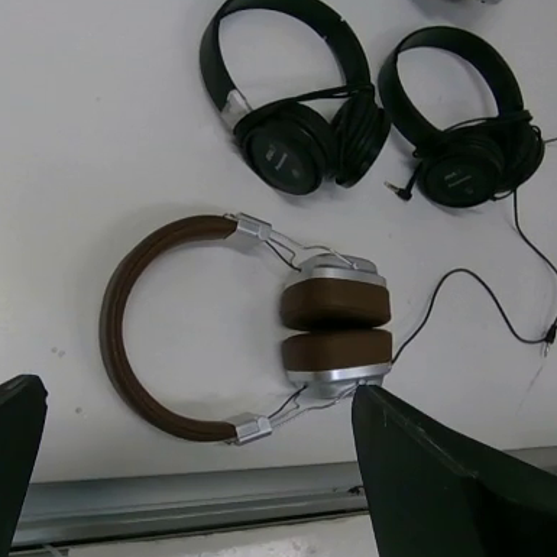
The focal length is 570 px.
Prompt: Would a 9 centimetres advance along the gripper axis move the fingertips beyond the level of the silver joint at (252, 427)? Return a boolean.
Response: False

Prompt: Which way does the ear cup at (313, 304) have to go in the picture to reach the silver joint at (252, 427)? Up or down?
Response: Down.

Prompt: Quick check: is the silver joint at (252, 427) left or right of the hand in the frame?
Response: Right.

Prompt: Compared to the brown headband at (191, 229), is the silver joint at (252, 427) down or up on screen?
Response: Down.

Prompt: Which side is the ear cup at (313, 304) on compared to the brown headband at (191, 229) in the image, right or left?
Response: Right.

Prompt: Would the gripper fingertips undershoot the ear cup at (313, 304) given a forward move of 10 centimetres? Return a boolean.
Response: True

